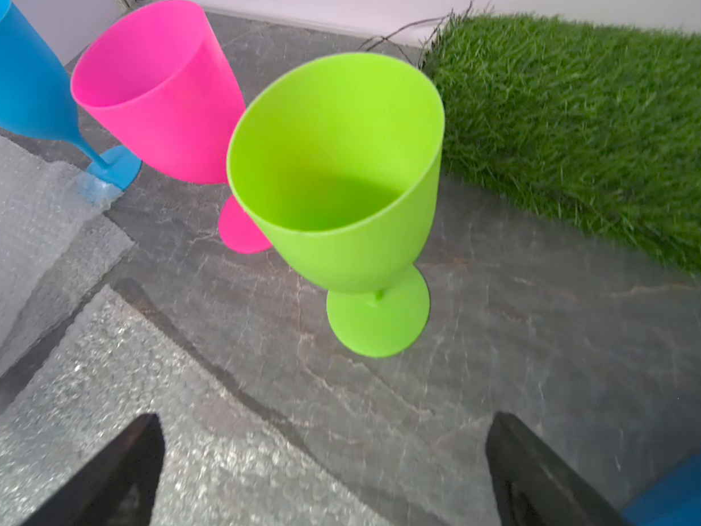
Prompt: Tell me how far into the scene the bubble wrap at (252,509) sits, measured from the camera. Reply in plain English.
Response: 9.1 inches, roughly.

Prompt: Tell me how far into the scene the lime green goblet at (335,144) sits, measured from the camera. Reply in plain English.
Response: 7.7 inches, roughly.

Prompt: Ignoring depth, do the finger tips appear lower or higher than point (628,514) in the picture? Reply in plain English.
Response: The finger tips are higher in the picture.

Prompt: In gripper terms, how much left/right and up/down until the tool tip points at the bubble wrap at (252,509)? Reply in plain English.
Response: You'd go 1.7 inches to the left and 6.4 inches down.

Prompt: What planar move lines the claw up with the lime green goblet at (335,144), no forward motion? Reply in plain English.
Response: Move 0.2 inches to the right and 1.3 inches up.

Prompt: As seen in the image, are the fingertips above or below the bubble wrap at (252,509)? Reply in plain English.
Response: The fingertips appear above the bubble wrap at (252,509) in the image.

